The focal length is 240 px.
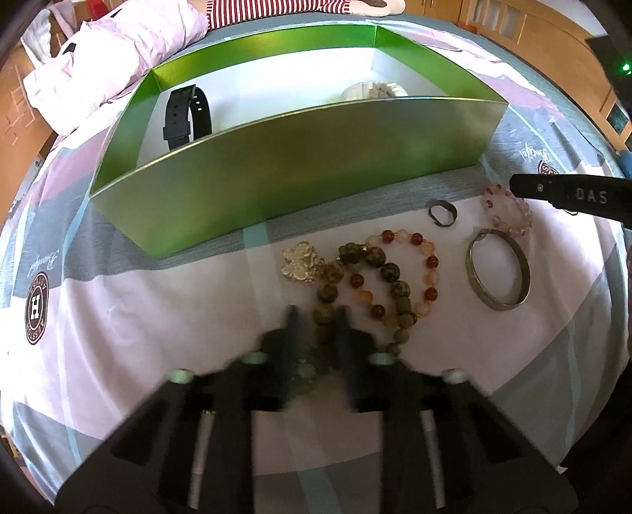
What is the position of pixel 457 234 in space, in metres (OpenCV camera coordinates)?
(0.097, -0.012, 0.147)

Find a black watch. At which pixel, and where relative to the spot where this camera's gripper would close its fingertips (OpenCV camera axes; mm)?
(185, 114), offset (-90, -129, 0)

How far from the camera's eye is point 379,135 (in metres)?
0.12

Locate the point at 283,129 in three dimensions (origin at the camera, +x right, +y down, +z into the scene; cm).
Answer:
(-1.4, -5.3, 9.6)

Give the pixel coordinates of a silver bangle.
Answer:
(498, 273)

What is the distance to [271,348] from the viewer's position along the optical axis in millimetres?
83

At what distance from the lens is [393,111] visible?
0.10 meters

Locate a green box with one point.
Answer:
(276, 174)

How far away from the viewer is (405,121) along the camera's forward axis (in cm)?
11.3

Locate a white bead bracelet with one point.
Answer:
(373, 91)

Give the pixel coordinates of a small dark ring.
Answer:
(442,213)

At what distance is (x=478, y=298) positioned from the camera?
126 millimetres

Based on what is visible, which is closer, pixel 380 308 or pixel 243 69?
pixel 380 308

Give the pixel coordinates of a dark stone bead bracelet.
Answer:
(379, 293)

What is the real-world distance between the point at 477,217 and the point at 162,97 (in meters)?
0.33

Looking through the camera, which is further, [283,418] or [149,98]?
[149,98]

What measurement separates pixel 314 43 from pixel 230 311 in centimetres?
29.1

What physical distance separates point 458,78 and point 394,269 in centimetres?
18.5

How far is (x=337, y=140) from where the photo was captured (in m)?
0.11

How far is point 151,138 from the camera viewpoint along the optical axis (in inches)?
6.42

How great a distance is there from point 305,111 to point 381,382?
0.11 meters

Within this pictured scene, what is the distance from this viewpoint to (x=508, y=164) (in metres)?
0.18

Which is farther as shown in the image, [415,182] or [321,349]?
[415,182]
